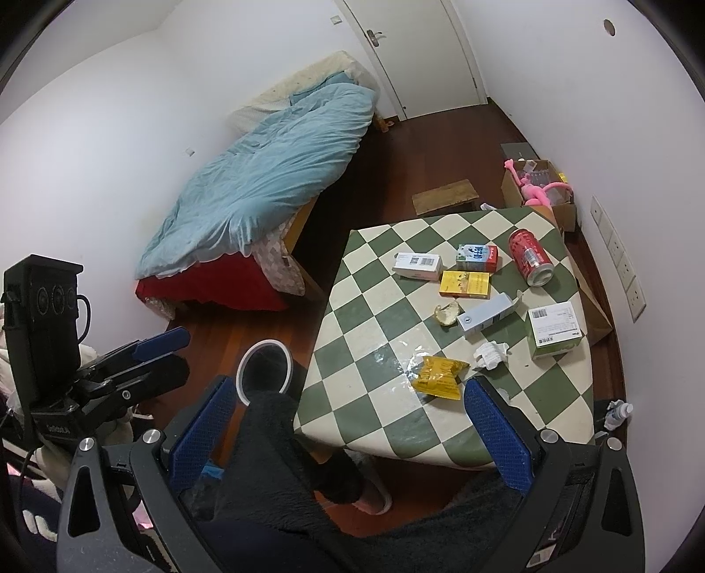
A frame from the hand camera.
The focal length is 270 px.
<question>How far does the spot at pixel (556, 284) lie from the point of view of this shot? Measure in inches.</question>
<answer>It's 16.3 in away.</answer>
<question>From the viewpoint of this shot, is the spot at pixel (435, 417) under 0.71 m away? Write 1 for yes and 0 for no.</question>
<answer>1</answer>
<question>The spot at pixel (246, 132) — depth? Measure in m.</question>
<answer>2.407 m from the camera.</answer>
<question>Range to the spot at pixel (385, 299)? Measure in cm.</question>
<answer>58.4 cm.</answer>
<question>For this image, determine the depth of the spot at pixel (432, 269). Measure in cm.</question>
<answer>Looks like 53.1 cm.</answer>
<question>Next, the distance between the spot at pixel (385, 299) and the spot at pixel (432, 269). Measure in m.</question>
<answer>Roughly 0.120 m in a straight line.</answer>
